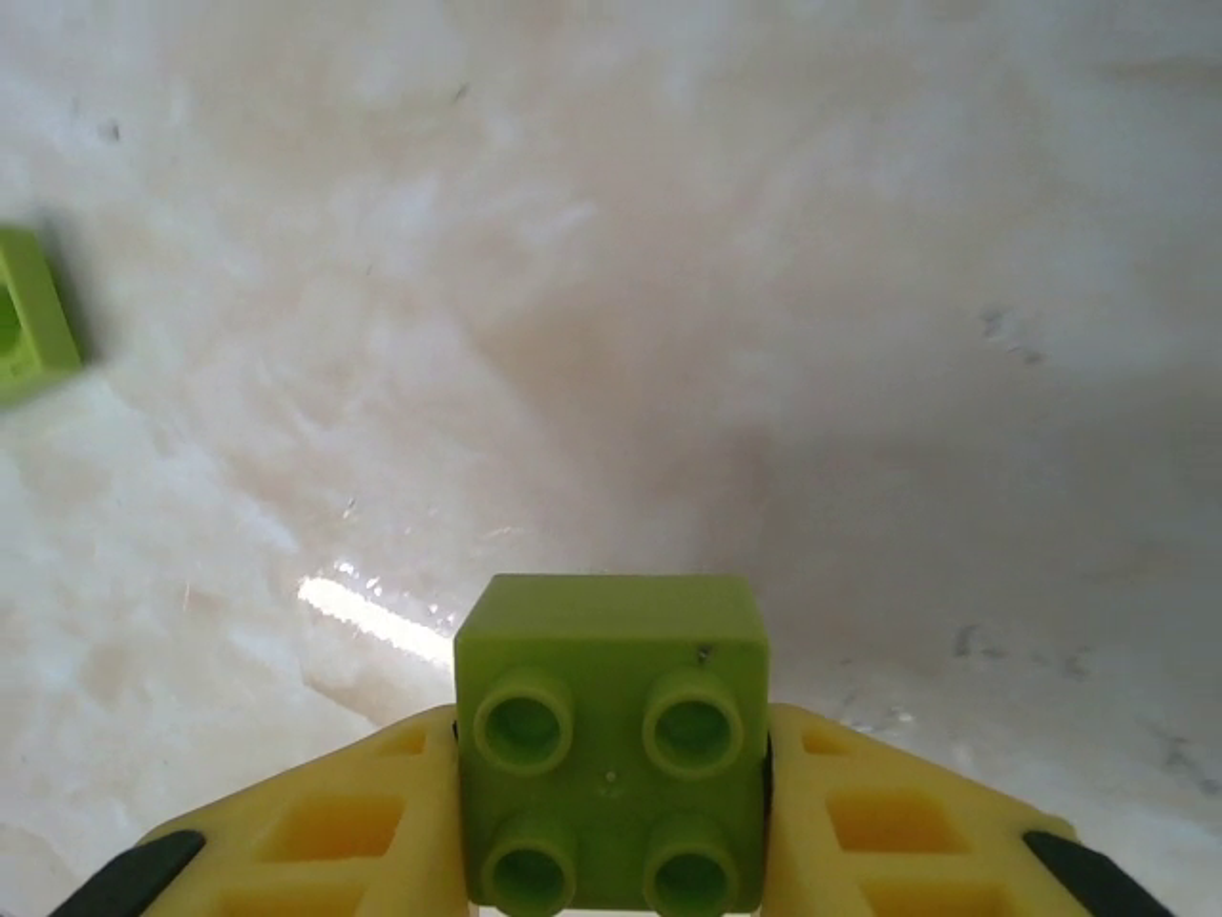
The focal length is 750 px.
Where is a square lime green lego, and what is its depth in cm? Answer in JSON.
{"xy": [613, 692], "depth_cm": 7.7}
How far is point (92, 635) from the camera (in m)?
0.163
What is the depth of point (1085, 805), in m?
0.127
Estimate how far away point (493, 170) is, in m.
0.140
